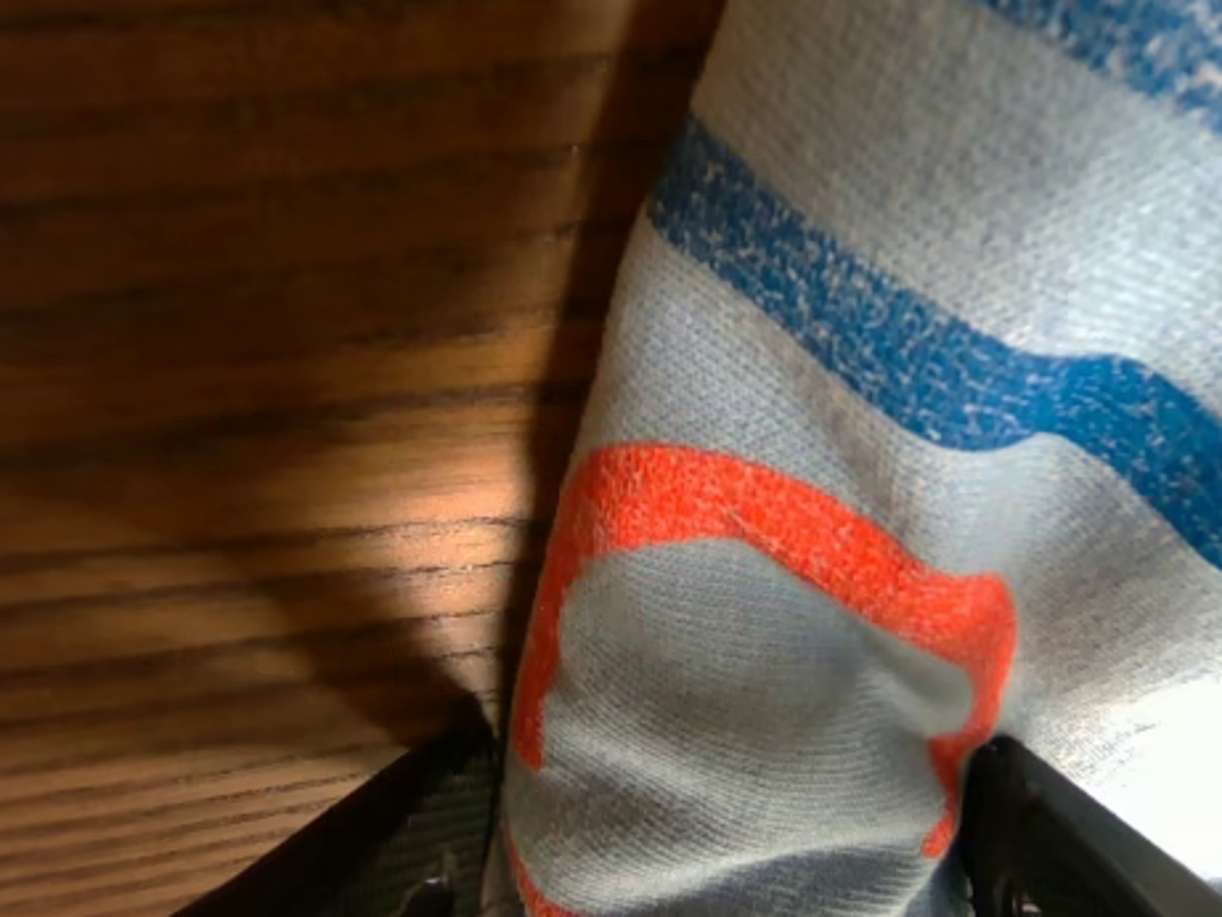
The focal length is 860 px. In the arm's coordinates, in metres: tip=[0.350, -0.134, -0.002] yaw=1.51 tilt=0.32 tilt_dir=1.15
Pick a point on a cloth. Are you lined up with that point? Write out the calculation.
Cloth: at (1074, 465)
Spot straight below the gripper: (723, 771)
Offset right in the picture ≈ 0.030 m
Offset up in the picture ≈ 0.040 m
Picture right, in the arm's axes = (cos(yaw), sin(yaw)) = (cos(1.51), sin(1.51)) = (0.061, 0.998)
Picture up, in the arm's axes = (-sin(yaw), cos(yaw)) = (-0.998, 0.061)
Move = offset right * picture right + offset up * picture up = 0.030 * (0.061, 0.998) + 0.040 * (-0.998, 0.061) = (-0.038, 0.032) m
Goal = tip + move = (0.350, -0.134) + (-0.038, 0.032) = (0.312, -0.102) m
Length of the move = sqrt((-0.038)^2 + 0.032^2) = 0.050 m
Lined up (within 0.02 m)? 0.050 >= 0.02, so no
